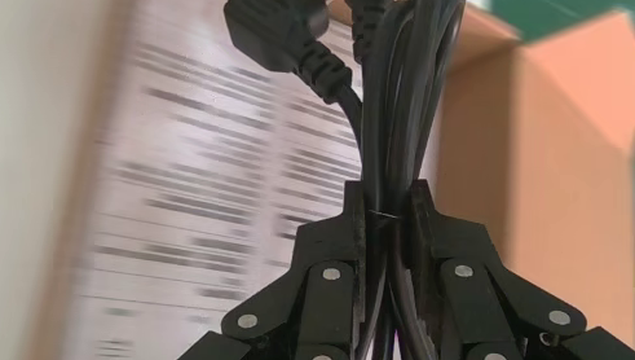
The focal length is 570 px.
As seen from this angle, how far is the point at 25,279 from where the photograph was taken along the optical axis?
0.200m

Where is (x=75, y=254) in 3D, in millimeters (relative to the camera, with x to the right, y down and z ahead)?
(-88, 27, 211)

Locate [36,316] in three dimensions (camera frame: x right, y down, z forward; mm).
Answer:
(-98, 48, 202)

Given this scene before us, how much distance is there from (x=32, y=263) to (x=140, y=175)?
50 mm

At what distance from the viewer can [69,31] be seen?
0.220 meters

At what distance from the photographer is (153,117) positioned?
234 millimetres

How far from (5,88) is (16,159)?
2.5 cm

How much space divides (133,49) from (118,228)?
7.2cm

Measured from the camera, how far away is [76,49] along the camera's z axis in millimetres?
221

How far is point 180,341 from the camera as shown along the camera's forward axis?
228 millimetres

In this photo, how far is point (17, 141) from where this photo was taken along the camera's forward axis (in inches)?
8.07

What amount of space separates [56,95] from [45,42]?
20 mm

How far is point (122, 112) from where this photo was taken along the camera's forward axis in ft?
0.746

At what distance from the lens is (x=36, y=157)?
208 millimetres

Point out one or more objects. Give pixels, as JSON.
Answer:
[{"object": "printed sheet", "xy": [194, 176]}, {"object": "power cable", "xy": [401, 48]}]
